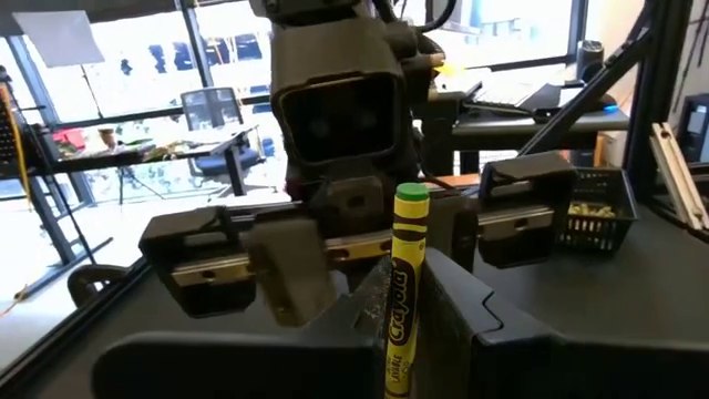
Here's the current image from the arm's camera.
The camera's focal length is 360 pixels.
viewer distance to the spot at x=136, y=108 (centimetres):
312
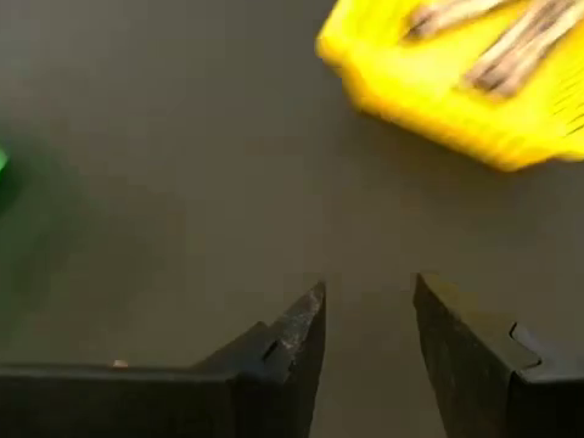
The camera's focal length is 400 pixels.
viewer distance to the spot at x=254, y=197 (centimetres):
21
